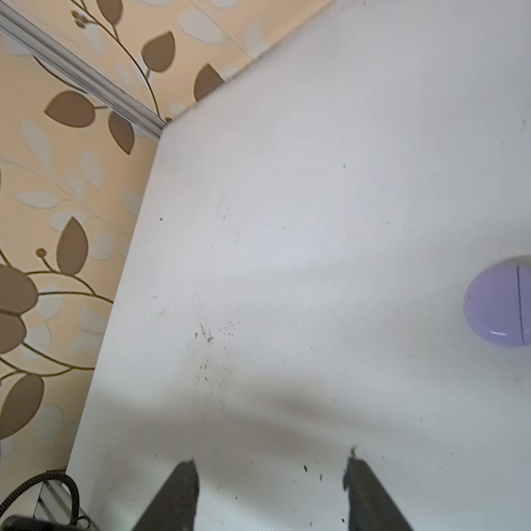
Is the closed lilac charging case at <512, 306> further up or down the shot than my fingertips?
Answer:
Up
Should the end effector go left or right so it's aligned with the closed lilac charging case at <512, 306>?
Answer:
Right
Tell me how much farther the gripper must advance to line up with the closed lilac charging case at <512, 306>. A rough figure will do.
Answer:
5 inches
